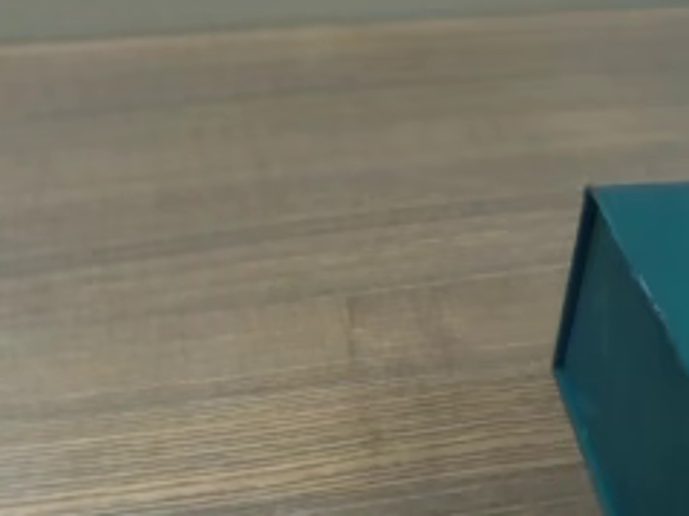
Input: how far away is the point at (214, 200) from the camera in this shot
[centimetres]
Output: ~45.1 cm
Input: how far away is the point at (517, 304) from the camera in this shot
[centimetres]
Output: ~38.6 cm
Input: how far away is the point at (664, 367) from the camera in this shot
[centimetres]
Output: ~24.7 cm
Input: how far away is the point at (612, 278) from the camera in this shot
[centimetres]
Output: ~28.7 cm
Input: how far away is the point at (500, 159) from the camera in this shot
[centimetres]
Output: ~48.1 cm
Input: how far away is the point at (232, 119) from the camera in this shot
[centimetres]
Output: ~51.6 cm
